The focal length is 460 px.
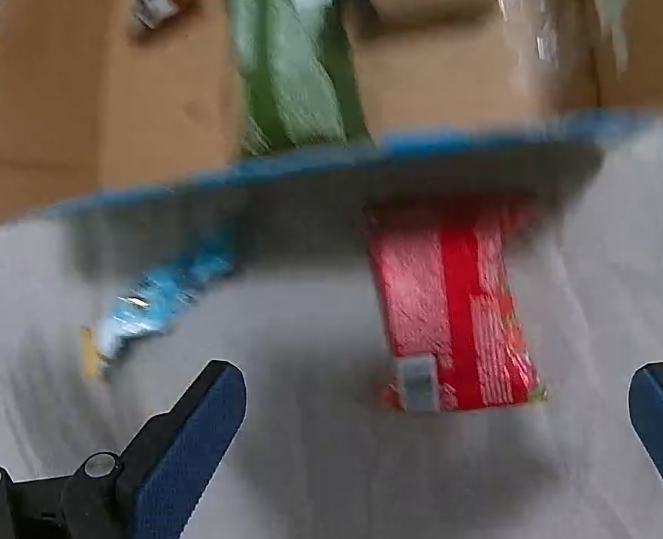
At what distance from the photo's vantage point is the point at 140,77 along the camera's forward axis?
265 millimetres

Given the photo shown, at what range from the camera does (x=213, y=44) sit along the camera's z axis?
9.55 inches

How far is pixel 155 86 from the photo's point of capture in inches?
10.26

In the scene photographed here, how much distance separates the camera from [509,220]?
182 millimetres

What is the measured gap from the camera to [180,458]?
3.29 inches

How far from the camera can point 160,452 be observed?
0.080 meters

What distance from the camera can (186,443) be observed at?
87mm

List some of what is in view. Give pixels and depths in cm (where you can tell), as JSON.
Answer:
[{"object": "open cardboard box", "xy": [64, 62], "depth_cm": 23.9}, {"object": "light blue packet", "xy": [161, 302]}, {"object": "red packet", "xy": [455, 310]}, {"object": "green pack", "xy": [289, 39]}]

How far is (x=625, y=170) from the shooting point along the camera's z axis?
169mm

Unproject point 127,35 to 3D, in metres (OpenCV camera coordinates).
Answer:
(-0.152, -0.152, 0.269)

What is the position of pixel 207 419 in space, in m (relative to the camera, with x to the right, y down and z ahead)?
(-0.029, 0.033, 0.096)

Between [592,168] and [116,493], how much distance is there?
8.04 inches
